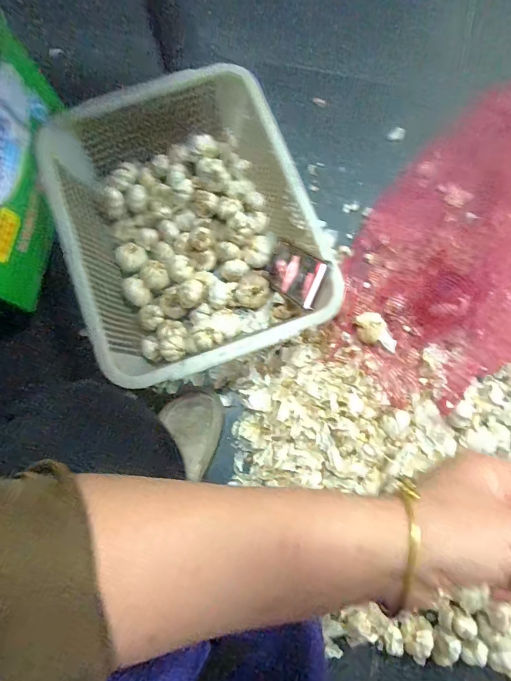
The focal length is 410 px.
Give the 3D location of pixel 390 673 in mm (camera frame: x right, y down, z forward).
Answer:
(205, 505, 621)

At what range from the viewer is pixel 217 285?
0.699 meters

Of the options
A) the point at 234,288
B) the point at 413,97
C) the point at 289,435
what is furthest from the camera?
the point at 413,97

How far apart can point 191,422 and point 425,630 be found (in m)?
0.464

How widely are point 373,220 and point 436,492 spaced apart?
0.644 meters

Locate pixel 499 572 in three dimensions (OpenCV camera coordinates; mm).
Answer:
(116, 110, 194)

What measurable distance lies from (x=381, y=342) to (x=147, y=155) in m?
0.544

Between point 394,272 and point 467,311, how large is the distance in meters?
0.143

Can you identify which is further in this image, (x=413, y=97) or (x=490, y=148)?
(x=413, y=97)

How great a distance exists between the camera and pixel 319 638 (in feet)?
1.468

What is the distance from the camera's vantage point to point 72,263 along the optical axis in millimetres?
609

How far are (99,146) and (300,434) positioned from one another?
2.000ft

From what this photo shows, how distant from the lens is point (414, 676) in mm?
621

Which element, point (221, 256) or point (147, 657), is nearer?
point (147, 657)

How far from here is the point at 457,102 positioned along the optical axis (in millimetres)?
802

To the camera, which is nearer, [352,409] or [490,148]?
[352,409]

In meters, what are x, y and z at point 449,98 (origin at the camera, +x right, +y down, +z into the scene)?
(0.384, -0.480, 0.812)

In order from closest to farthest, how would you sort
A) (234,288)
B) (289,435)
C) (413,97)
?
(289,435) → (234,288) → (413,97)

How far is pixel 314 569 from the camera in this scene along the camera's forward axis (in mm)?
196

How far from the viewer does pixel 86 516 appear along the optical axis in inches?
7.09

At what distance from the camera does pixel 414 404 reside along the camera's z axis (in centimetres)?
66.5

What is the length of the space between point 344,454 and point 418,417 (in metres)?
0.134

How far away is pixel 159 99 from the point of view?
2.312 ft
